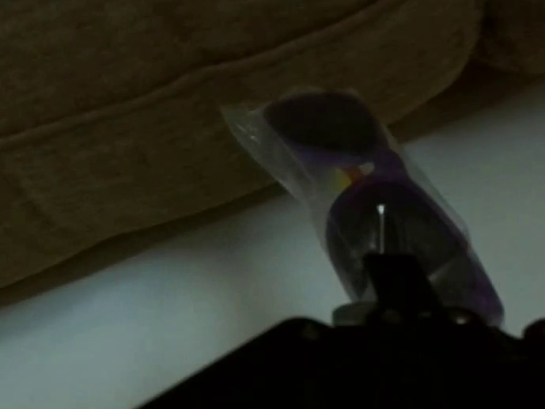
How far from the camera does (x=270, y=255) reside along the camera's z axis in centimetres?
47.6

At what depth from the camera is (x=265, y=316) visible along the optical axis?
453mm

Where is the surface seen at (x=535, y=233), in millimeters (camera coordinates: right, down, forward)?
(178, 20, 391)

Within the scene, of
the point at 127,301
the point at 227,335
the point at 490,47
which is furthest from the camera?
the point at 127,301

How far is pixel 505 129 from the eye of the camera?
1.443 ft

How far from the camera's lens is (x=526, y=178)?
1.357 ft

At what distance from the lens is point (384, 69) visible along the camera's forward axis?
323 millimetres

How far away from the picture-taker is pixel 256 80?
316 millimetres

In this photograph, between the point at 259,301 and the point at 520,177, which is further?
the point at 259,301

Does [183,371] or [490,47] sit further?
[183,371]

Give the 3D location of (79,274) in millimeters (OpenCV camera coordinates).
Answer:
(-179, 66, 539)

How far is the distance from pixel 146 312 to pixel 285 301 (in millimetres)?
126

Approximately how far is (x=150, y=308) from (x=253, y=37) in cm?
27.9

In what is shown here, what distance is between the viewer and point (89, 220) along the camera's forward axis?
1.280 feet

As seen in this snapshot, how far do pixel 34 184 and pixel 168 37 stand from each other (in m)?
0.132

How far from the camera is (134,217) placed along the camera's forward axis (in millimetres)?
389

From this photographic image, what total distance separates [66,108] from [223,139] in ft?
0.291

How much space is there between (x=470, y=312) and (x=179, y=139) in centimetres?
24.5

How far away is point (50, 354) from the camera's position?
0.511m

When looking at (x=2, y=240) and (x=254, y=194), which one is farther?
(x=254, y=194)

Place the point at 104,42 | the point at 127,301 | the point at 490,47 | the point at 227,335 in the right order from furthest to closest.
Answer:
the point at 127,301 → the point at 227,335 → the point at 490,47 → the point at 104,42

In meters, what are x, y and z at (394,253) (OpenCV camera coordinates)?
(0.035, 0.014, 0.165)

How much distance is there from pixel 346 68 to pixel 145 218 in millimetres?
169
